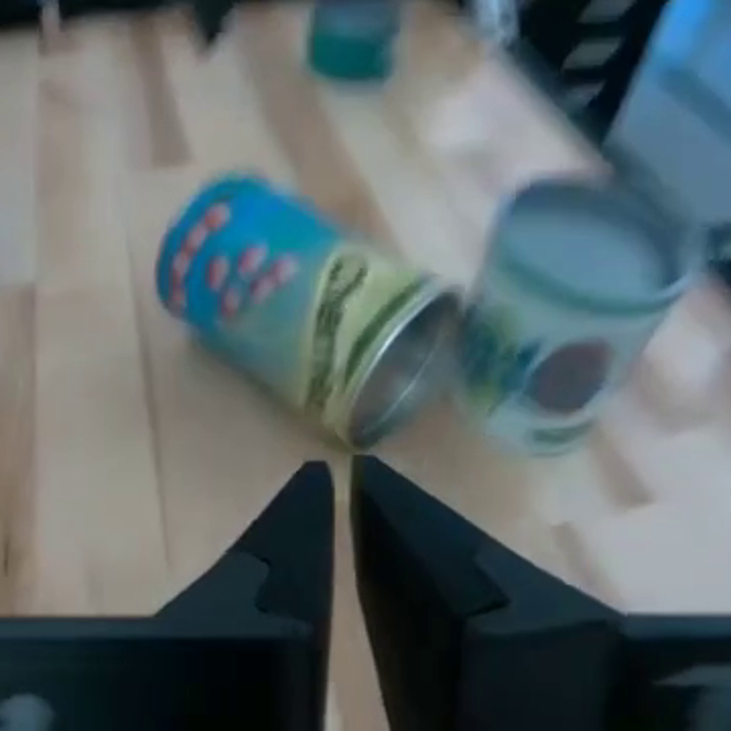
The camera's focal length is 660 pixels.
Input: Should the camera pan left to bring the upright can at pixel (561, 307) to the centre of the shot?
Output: No.
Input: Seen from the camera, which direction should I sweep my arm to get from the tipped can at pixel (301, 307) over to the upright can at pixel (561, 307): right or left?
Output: Right.
